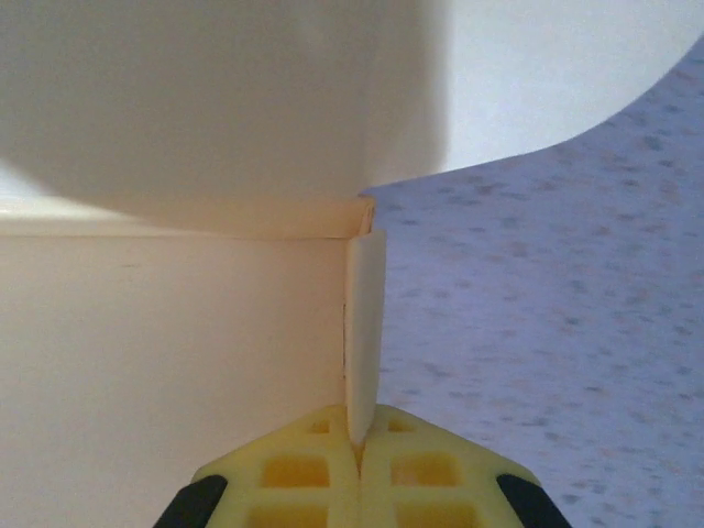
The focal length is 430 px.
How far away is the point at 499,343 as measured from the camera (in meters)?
0.127

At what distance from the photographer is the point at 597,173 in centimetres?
13.1

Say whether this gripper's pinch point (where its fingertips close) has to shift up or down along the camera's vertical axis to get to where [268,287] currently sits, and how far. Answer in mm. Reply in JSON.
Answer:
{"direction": "up", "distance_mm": 29}

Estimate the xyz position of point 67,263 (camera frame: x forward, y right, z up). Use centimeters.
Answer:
(11.0, -7.4, 0.1)

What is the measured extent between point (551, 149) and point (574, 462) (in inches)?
3.79

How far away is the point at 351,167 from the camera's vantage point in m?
0.122

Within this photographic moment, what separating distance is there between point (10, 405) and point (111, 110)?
0.082 m

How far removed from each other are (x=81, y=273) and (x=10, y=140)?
39 mm

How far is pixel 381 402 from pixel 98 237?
3.46 inches

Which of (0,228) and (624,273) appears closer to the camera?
(0,228)

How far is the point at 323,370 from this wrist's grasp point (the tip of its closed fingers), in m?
0.027

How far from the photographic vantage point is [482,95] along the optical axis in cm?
12.4

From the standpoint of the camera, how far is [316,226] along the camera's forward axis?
4.52 inches

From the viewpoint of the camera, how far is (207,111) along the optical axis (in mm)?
117

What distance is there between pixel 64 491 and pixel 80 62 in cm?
11.4

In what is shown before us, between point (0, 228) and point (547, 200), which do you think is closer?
point (0, 228)

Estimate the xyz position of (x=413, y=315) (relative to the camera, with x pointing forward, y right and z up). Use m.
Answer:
(0.124, 0.017, -0.013)

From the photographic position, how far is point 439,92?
123 mm

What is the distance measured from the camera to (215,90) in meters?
0.117

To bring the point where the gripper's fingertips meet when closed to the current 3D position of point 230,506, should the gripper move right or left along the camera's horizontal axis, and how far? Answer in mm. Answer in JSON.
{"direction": "left", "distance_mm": 18}

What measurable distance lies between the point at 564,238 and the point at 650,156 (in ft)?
0.129

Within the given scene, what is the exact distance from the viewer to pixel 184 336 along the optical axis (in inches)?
4.49

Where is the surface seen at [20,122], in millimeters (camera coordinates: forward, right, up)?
(111, -87, 38)

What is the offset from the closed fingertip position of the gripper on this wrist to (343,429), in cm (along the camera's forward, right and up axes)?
(-1.4, -0.3, 0.5)
